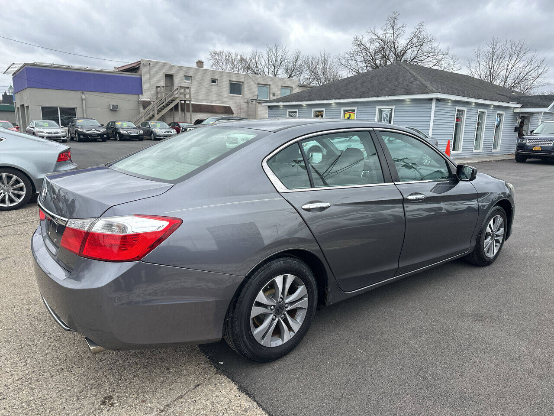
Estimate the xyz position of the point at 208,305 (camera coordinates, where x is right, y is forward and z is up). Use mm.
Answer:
(-378, 2211, -539)

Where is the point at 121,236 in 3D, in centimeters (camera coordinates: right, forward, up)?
(-78, 200, -14)

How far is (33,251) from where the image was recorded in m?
2.60

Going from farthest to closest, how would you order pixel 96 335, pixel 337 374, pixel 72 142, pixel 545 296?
pixel 72 142 → pixel 545 296 → pixel 337 374 → pixel 96 335

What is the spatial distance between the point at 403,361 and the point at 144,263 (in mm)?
1771

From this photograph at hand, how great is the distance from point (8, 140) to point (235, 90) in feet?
111

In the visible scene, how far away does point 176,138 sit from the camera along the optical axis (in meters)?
3.38

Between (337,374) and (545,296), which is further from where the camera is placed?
(545,296)

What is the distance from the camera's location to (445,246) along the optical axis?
3.64m

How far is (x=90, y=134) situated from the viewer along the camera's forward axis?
25.2 m

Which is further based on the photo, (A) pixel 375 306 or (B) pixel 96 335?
(A) pixel 375 306

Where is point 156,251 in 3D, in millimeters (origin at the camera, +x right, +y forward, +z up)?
(-612, 2018, -222)

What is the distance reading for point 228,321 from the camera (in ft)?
7.67

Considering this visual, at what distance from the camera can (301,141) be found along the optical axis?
2766 mm

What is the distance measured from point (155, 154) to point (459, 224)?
2.77 meters

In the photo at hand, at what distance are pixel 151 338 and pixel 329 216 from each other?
4.31ft

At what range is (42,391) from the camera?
2244 millimetres

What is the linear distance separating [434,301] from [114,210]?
2.79 m

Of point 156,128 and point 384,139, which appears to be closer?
point 384,139

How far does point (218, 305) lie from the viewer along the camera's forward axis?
224cm

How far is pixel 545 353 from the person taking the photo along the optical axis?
8.93 feet

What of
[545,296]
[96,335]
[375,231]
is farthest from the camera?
[545,296]

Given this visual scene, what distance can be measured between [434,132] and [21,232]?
1639 cm
